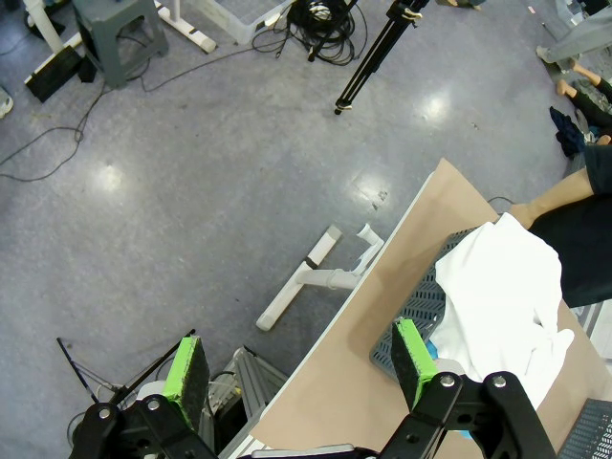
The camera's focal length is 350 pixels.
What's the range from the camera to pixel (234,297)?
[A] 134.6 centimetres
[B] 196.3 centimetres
A
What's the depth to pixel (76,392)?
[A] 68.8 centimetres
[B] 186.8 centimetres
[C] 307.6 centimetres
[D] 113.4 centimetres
D
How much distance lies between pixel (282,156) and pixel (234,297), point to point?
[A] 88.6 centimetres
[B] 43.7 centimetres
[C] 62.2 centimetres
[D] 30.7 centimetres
C
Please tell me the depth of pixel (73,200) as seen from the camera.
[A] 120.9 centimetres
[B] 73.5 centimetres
A
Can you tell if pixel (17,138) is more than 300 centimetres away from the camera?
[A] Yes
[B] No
B
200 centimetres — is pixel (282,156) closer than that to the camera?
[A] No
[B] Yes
B
